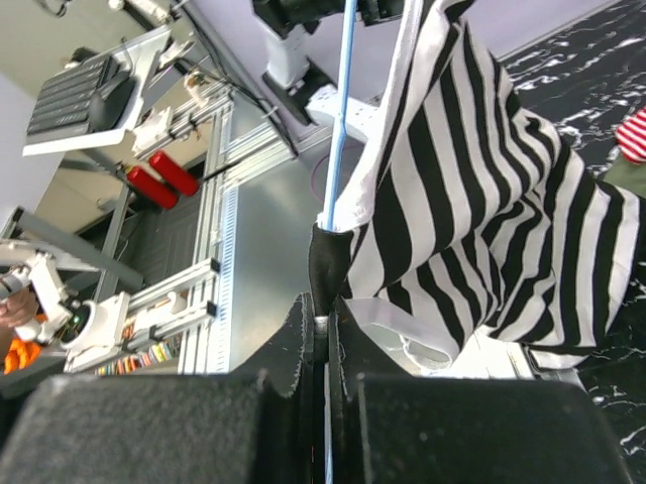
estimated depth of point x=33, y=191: 203.7 cm
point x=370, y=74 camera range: 87.2 cm
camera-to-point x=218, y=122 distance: 124.8 cm
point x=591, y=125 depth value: 59.3 cm
